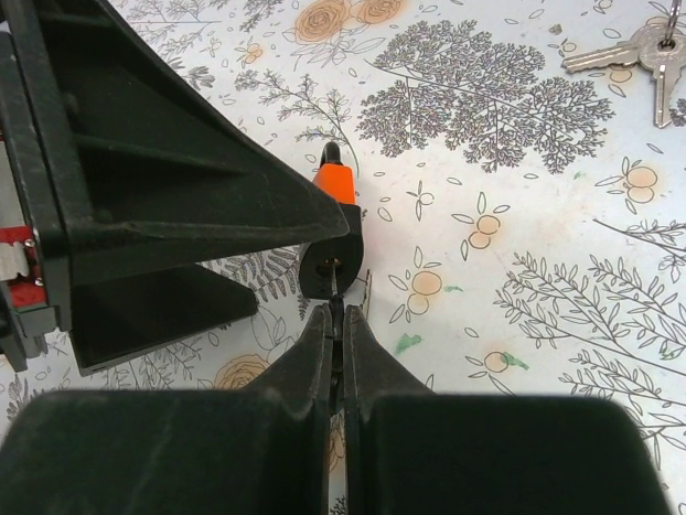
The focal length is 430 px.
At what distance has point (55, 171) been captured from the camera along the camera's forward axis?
0.269 ft

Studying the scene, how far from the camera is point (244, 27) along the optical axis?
31.1 cm

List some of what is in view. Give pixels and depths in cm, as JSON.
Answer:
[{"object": "key", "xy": [338, 310], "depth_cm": 14.3}]

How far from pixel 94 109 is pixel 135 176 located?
20 mm

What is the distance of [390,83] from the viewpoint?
238 millimetres

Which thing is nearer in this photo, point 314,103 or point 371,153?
point 371,153

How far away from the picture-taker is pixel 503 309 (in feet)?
0.561

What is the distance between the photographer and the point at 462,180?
0.199 meters

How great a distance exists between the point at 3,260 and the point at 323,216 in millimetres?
81

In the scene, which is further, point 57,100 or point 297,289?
point 297,289

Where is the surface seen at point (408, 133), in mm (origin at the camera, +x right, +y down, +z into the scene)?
(33, -63, 221)

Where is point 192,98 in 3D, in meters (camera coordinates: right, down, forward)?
(-0.041, -0.043, 0.118)

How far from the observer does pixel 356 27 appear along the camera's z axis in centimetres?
26.6

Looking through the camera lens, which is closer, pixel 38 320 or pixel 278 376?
pixel 278 376

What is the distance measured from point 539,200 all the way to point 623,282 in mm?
46

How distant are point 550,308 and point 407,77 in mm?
144

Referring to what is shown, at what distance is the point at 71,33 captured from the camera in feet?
0.345

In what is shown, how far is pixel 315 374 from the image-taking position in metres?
0.088
